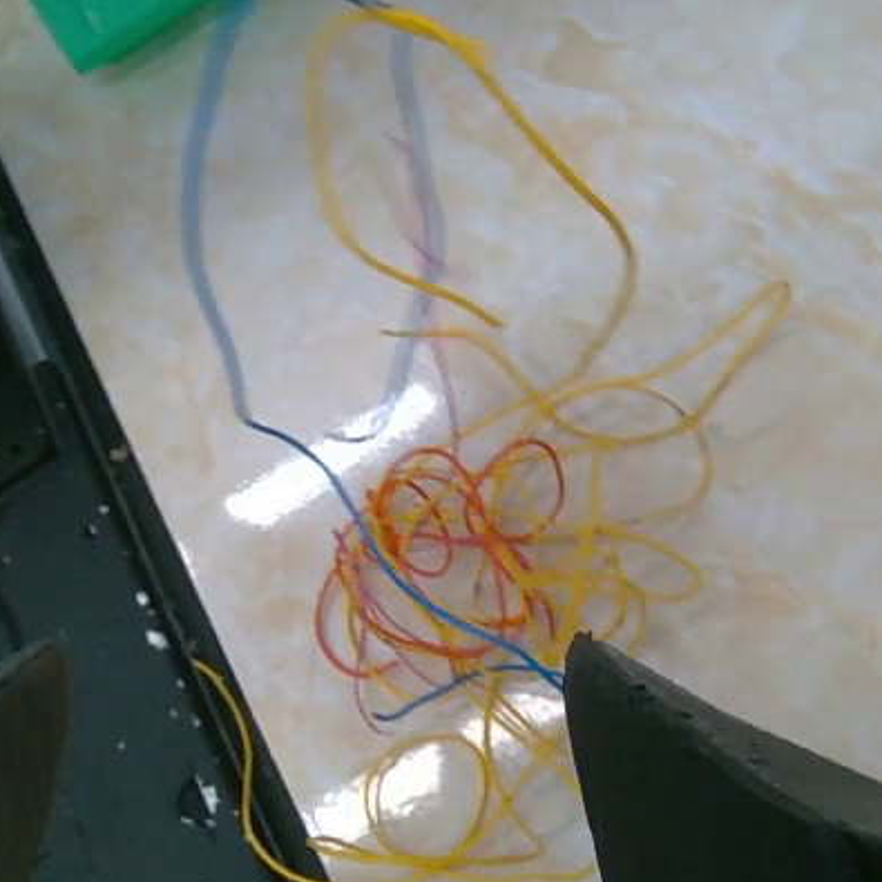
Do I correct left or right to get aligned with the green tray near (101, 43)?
Left
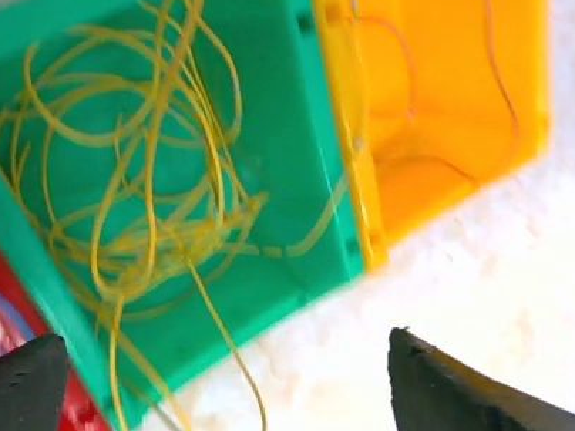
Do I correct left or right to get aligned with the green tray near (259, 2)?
Right
